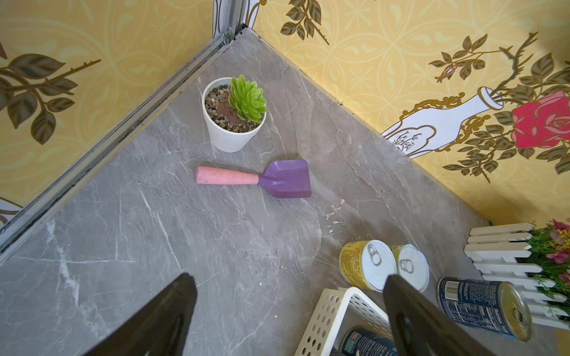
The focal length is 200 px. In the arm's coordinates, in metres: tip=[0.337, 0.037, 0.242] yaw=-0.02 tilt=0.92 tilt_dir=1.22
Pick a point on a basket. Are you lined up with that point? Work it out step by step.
Basket: at (345, 309)
Spot straight below the gripper: (226, 266)
Gap right in the image ≈ 0.148 m
Gap up in the image ≈ -0.049 m
Image right, in the arm's axes = (cos(yaw), sin(yaw)) = (cos(-0.02), sin(-0.02)) = (1.000, -0.020)
Image up, in the arm's axes = (-sin(yaw), cos(yaw)) = (0.020, 1.000)
Move = gap right × image right + gap up × image up = 0.148 × (1.000, -0.020) + (-0.049) × (0.020, 1.000) = (0.147, -0.052) m
Target = tip + move = (0.337, 0.037) + (0.147, -0.052) = (0.484, -0.015) m
Length of the move = √(0.147² + (-0.052)²) = 0.156 m
Lined up (within 0.02 m)? 0.156 ≥ 0.02, so no
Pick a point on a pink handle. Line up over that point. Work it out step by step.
Pink handle: at (206, 174)
Spot straight below the gripper: (226, 266)
Gap right in the image ≈ -0.044 m
Gap up in the image ≈ 0.121 m
Image right, in the arm's axes = (cos(yaw), sin(yaw)) = (cos(-0.02), sin(-0.02)) = (1.000, -0.020)
Image up, in the arm's axes = (-sin(yaw), cos(yaw)) = (0.020, 1.000)
Move = gap right × image right + gap up × image up = -0.044 × (1.000, -0.020) + 0.121 × (0.020, 1.000) = (-0.042, 0.122) m
Target = tip + move = (0.337, 0.037) + (-0.042, 0.122) = (0.295, 0.159) m
Length of the move = √((-0.042)² + 0.122²) = 0.129 m
Lined up before moving (within 0.02 m)? 0.129 ≥ 0.02, so no
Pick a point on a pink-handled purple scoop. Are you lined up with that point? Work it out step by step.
Pink-handled purple scoop: at (286, 181)
Spot straight below the gripper: (226, 266)
Gap right in the image ≈ 0.091 m
Gap up in the image ≈ 0.135 m
Image right, in the arm's axes = (cos(yaw), sin(yaw)) = (cos(-0.02), sin(-0.02)) = (1.000, -0.020)
Image up, in the arm's axes = (-sin(yaw), cos(yaw)) = (0.020, 1.000)
Move = gap right × image right + gap up × image up = 0.091 × (1.000, -0.020) + 0.135 × (0.020, 1.000) = (0.094, 0.133) m
Target = tip + move = (0.337, 0.037) + (0.094, 0.133) = (0.431, 0.170) m
Length of the move = √(0.094² + 0.133²) = 0.163 m
Lined up (within 0.02 m)? 0.163 ≥ 0.02, so no
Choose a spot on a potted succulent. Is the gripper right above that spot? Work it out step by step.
Potted succulent: at (234, 101)
Spot straight below the gripper: (226, 266)
Gap right in the image ≈ -0.022 m (measured in the arm's xy plane; from this camera angle, the point appears right of the landing spot)
Gap up in the image ≈ 0.197 m
Image right, in the arm's axes = (cos(yaw), sin(yaw)) = (cos(-0.02), sin(-0.02)) = (1.000, -0.020)
Image up, in the arm's axes = (-sin(yaw), cos(yaw)) = (0.020, 1.000)
Move = gap right × image right + gap up × image up = -0.022 × (1.000, -0.020) + 0.197 × (0.020, 1.000) = (-0.018, 0.197) m
Target = tip + move = (0.337, 0.037) + (-0.018, 0.197) = (0.319, 0.234) m
Length of the move = √((-0.018)² + 0.197²) = 0.198 m
Lined up (within 0.02 m)? 0.198 ≥ 0.02, so no
